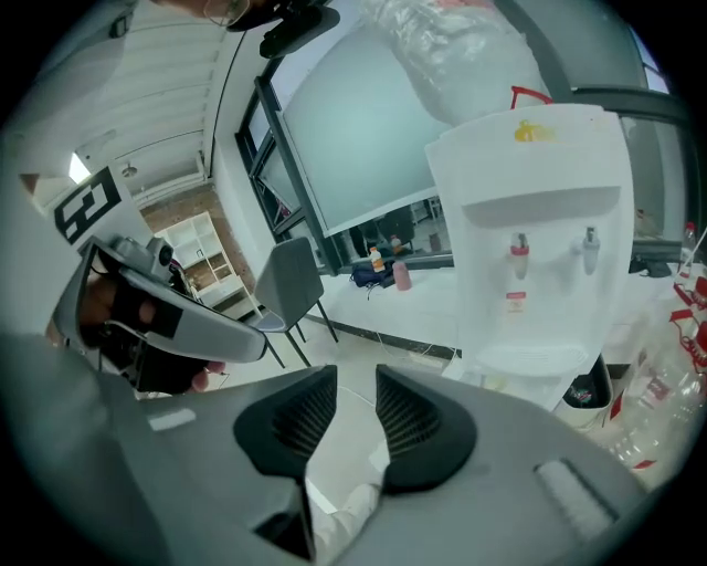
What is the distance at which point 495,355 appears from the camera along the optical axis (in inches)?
9.89

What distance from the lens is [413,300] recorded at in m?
0.725

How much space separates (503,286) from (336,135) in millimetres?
1217

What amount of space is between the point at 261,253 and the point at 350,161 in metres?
1.468

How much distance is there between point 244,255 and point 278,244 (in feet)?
7.251

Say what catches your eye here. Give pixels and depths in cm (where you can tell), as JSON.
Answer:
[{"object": "water dispenser", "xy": [537, 209]}, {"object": "grey chair", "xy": [291, 281], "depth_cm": 78.7}]

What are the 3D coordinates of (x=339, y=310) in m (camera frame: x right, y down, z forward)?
(-0.107, 0.201, 1.193)

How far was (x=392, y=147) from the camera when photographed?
74.2cm

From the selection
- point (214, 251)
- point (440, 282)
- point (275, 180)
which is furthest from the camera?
point (214, 251)

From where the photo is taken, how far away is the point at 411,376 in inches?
3.41

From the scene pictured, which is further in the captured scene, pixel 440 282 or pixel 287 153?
pixel 287 153

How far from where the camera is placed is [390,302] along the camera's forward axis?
0.825 meters

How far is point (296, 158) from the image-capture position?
115.8cm

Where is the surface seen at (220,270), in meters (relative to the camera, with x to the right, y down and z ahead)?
(-2.022, -0.183, 2.121)

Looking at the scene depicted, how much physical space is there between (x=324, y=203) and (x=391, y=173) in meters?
0.630

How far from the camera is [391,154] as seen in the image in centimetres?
76.7

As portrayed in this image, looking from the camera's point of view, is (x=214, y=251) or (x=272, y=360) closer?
(x=272, y=360)

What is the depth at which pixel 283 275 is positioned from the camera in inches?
28.83
